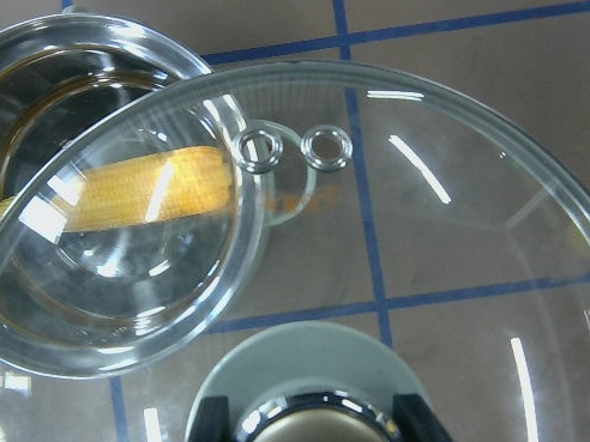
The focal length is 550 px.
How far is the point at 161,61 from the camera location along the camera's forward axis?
374 millimetres

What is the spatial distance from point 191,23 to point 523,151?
362mm

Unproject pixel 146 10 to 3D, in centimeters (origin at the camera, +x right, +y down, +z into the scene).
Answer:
(-13.2, -18.9, 48.9)

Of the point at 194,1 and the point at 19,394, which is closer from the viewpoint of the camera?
the point at 19,394

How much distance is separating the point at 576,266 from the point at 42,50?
0.35 metres

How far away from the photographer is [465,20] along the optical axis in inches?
19.56

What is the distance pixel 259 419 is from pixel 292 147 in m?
0.13

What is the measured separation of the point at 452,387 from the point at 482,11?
0.32 meters

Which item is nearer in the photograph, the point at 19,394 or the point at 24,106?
the point at 19,394

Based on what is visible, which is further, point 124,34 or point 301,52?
point 301,52

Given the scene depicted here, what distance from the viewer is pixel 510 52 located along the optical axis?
49.8 cm

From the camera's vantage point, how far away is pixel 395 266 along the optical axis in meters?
0.40

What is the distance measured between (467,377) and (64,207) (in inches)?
12.03

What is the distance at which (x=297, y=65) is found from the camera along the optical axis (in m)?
0.21

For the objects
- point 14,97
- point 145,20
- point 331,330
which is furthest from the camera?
point 145,20

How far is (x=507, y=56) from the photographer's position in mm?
498

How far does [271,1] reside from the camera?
49.2 centimetres

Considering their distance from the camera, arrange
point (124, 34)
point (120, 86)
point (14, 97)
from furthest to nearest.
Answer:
1. point (120, 86)
2. point (14, 97)
3. point (124, 34)

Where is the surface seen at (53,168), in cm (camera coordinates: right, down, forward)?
(-9.1, -2.0, 20.5)

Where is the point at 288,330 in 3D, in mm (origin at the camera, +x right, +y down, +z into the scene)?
(-2, 31, 160)

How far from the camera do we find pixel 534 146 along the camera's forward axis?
0.21m

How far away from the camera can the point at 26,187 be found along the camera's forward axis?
0.20 meters

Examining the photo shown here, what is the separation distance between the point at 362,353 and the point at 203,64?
26.1cm
